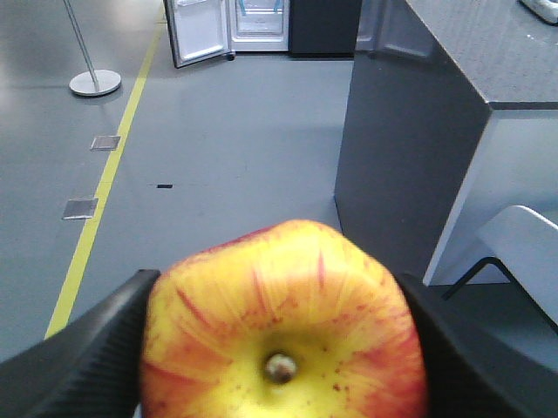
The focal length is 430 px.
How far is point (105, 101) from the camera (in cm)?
235.0
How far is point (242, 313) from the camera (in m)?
0.087
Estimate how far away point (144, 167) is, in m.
1.939
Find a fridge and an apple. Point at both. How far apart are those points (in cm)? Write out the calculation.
Fridge: pixel (206, 28), depth: about 250.9 cm
Apple: pixel (280, 322), depth: about 8.8 cm
Offset in the image plane: about 108.2 cm
Depth offset = 250.9 - 8.8 = 242.1 cm
Total distance = sqrt(offset in the image plane^2 + depth offset^2) = sqrt(108.2^2 + 242.1^2) = 265.2 cm
